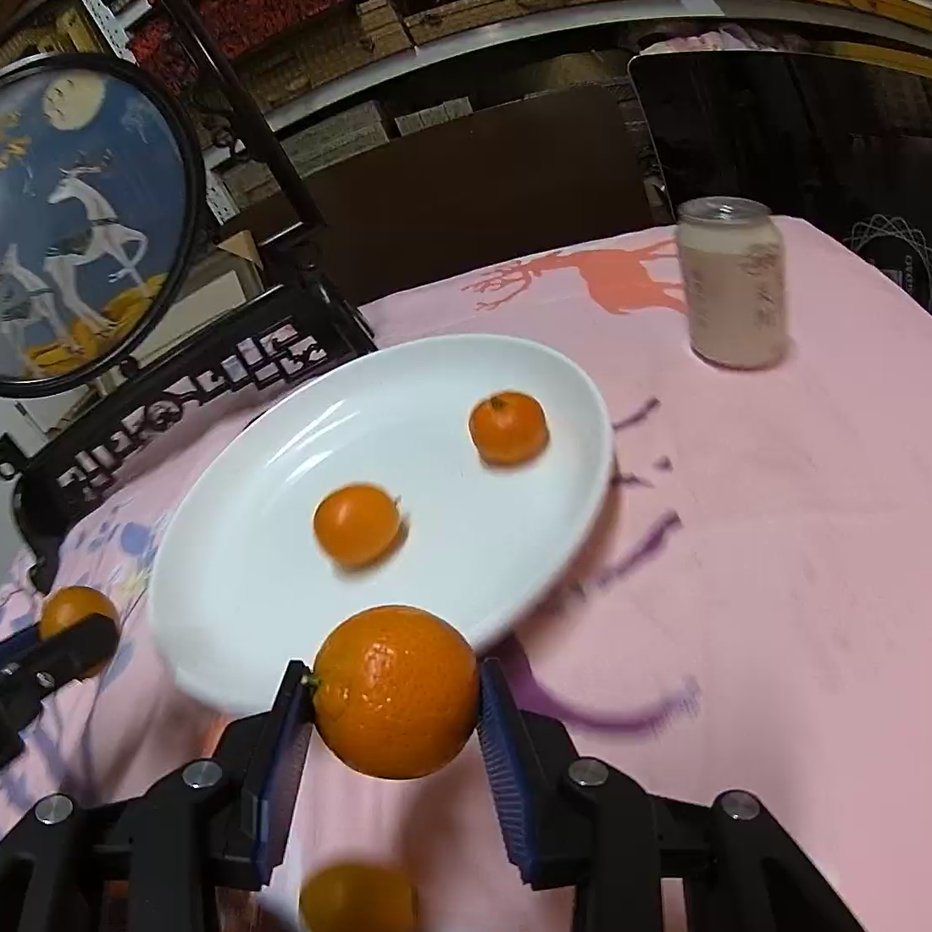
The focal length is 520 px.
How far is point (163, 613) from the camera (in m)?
0.26
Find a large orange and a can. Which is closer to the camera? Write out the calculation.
Large orange: pixel (397, 676), depth: about 10.7 cm
Can: pixel (732, 255), depth: about 19.4 cm
Depths: 10.7 < 19.4
Answer: large orange
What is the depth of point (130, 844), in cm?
6.0
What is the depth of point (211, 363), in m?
0.41
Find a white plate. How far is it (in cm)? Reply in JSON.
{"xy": [246, 596], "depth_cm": 27.7}
